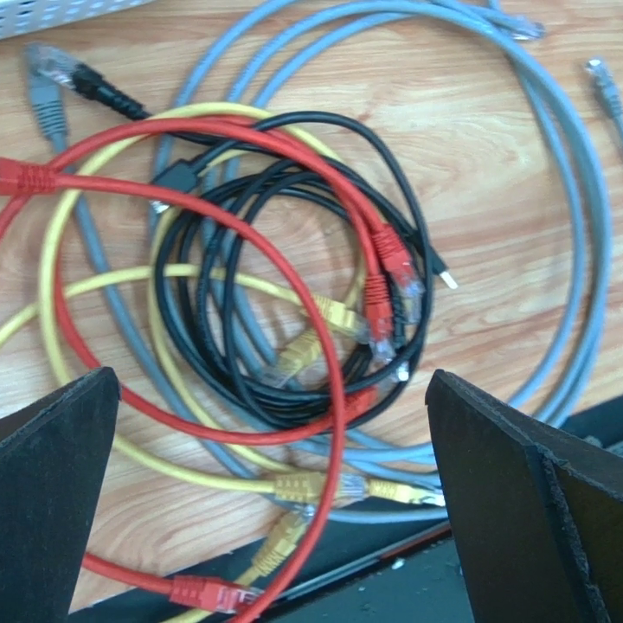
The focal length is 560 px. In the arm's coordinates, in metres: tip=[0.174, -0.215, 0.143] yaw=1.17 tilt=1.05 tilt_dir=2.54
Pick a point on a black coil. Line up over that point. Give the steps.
Black coil: at (234, 357)
Spot straight below the gripper: (181, 391)
Error right in the picture ≈ 0.021 m
Error up in the picture ≈ 0.017 m
Picture right, in the arm's axes = (cos(yaw), sin(yaw)) = (cos(1.17), sin(1.17)) = (0.390, 0.921)
Picture up, in the arm's axes = (-sin(yaw), cos(yaw)) = (-0.921, 0.390)
Move = error right × picture right + error up × picture up = 0.021 × (0.390, 0.921) + 0.017 × (-0.921, 0.390) = (-0.007, 0.026) m
Goal = tip + move = (0.174, -0.215) + (-0.007, 0.026) = (0.167, -0.189) m
Length of the move = √((-0.007)² + 0.026²) = 0.027 m
Already lined up (within 0.02 m)? 0.027 ≥ 0.02, so no
